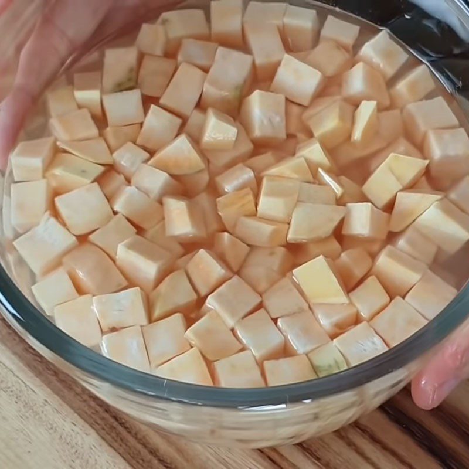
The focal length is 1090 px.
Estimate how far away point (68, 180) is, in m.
0.423
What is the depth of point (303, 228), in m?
0.406
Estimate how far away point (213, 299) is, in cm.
38.8
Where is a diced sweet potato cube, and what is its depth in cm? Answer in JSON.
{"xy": [92, 271], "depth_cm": 39.9}
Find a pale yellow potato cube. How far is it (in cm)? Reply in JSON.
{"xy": [227, 81], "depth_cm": 44.9}
